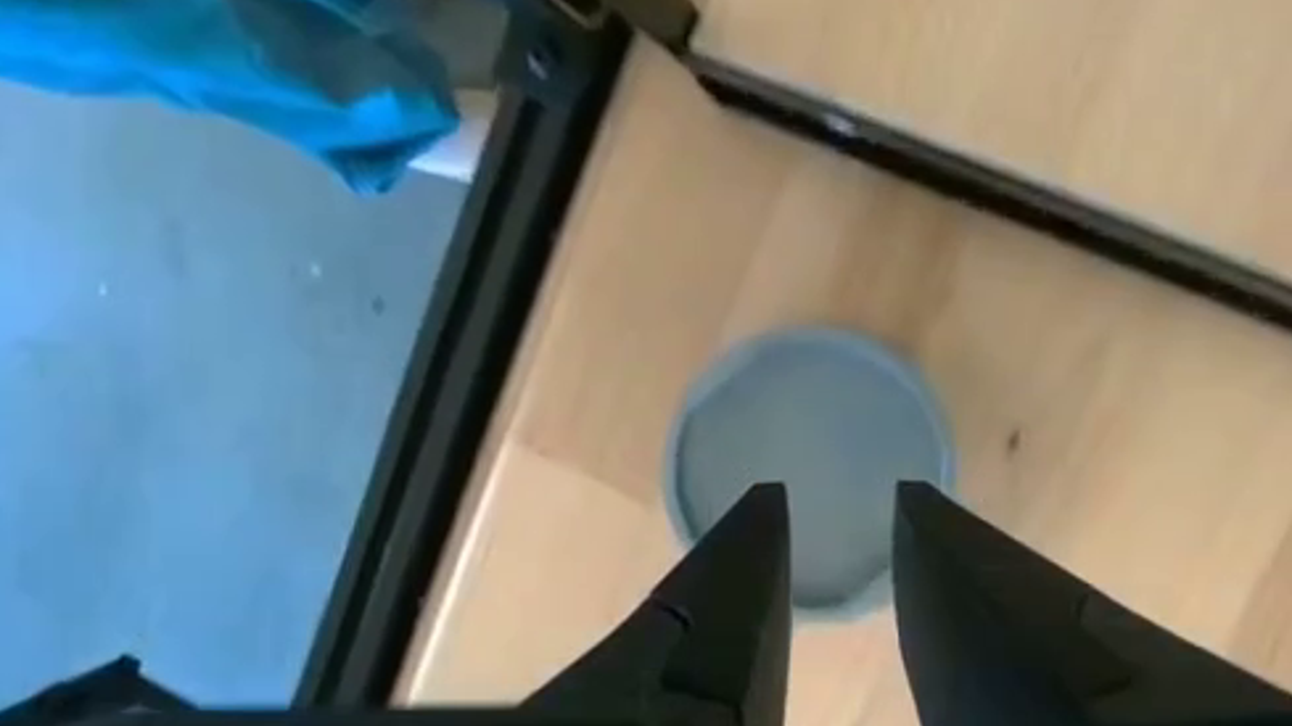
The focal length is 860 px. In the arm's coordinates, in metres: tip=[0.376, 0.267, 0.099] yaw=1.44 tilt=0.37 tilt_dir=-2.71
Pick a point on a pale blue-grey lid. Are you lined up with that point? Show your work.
Pale blue-grey lid: pixel (812, 413)
Going straight down, the gripper lands at: (871, 449)
Offset right in the image ~ -0.012 m
Offset up in the image ~ 0.007 m
Image right, in the arm's axes = (cos(yaw), sin(yaw)) = (cos(1.44), sin(1.44)) = (0.130, 0.991)
Image up, in the arm's axes = (-sin(yaw), cos(yaw)) = (-0.991, 0.130)
Move = offset right * image right + offset up * image up = -0.012 * (0.130, 0.991) + 0.007 * (-0.991, 0.130) = (-0.008, -0.011) m
New position = tip + move = (0.376, 0.267) + (-0.008, -0.011) = (0.368, 0.256) m
Distance to move = sqrt((-0.008)**2 + (-0.011)**2) = 0.014 m
Lined up (within 0.02 m)? 0.014 < 0.02, so yes
